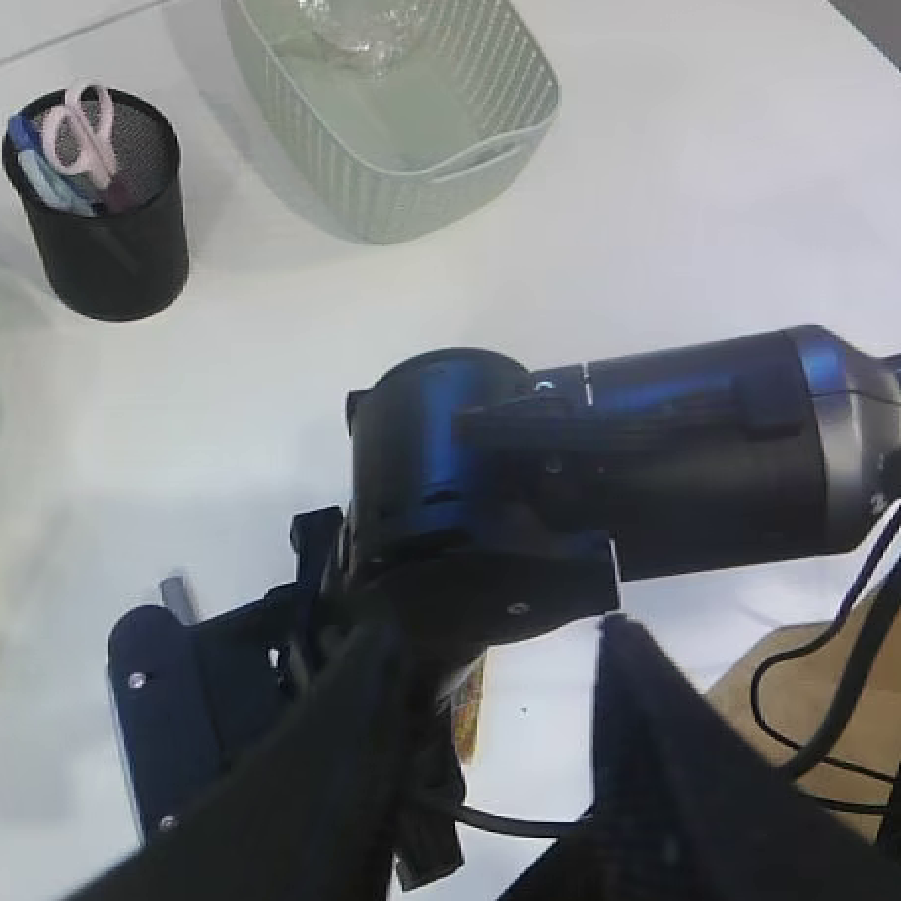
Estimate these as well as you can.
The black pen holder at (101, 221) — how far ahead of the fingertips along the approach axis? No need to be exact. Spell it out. Thirty-eight centimetres
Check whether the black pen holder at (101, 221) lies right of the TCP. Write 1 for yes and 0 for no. 0
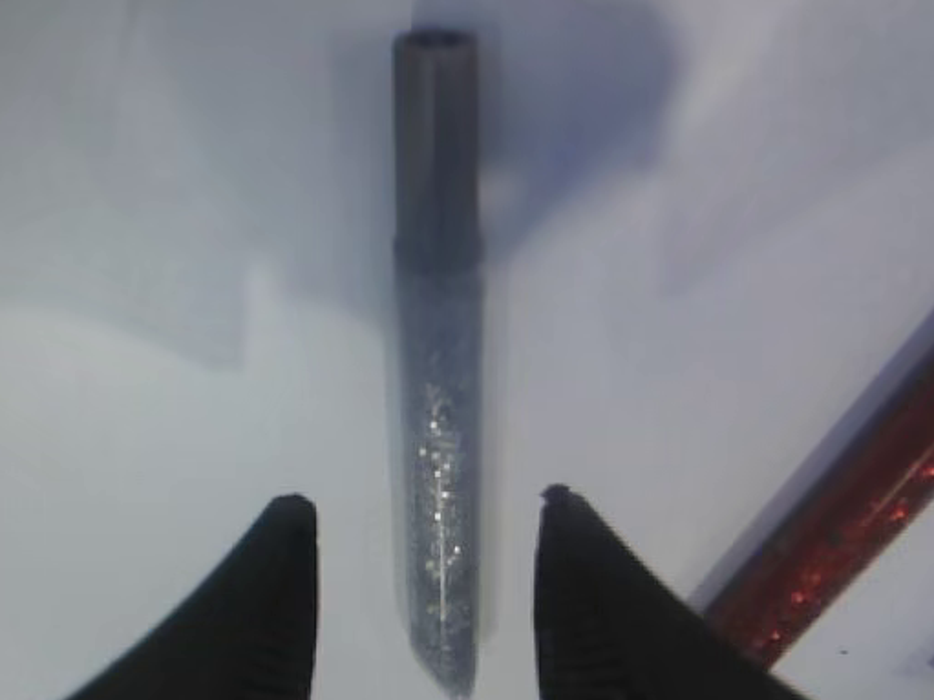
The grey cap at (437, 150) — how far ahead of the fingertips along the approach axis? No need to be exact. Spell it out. Three centimetres
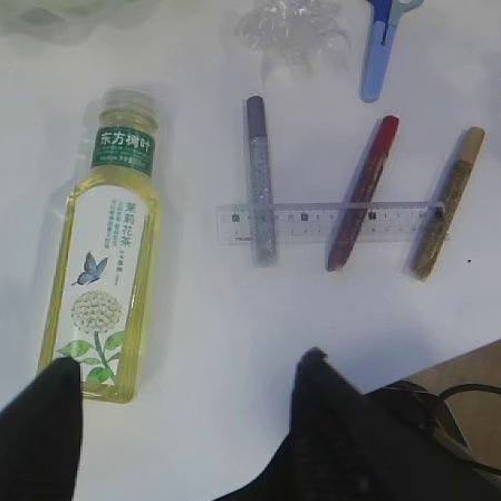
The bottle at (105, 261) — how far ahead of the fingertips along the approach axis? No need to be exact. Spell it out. Twenty centimetres
